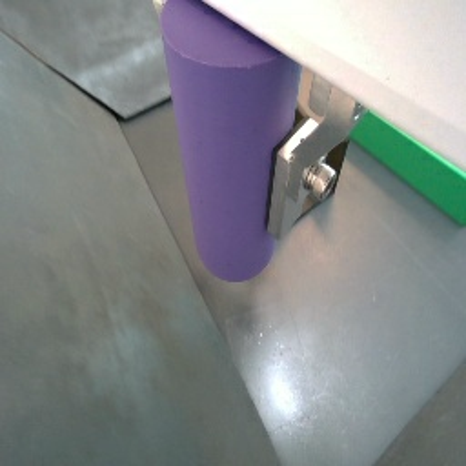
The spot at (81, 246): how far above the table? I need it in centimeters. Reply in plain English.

It's 9.9 cm up.

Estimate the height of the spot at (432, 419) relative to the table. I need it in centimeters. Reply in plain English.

Its height is 1.7 cm.

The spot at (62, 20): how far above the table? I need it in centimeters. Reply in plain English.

It's 10.5 cm up.

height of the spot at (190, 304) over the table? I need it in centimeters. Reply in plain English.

Its height is 2.9 cm.

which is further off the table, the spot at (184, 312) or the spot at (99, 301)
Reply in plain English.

The spot at (99, 301) is higher.

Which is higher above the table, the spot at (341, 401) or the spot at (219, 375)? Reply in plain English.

It's the spot at (219, 375).

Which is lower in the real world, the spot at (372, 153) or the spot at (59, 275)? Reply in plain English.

It's the spot at (372, 153).

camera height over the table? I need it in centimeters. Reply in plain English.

The camera is at 30.7 cm.

